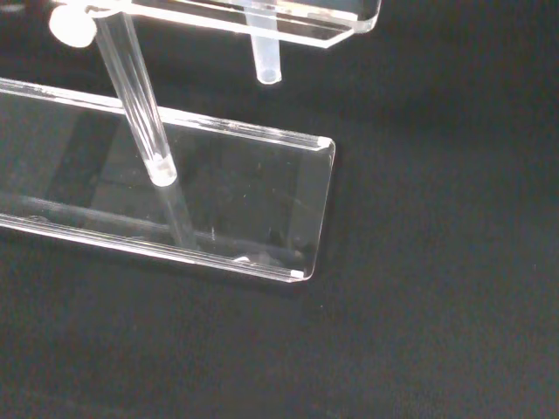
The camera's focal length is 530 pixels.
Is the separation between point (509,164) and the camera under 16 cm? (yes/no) no
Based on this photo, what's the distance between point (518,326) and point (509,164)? 10.5 cm
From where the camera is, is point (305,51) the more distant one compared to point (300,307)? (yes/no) yes
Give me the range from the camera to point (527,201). 33.2 cm
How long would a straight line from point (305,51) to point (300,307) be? 18.5 cm
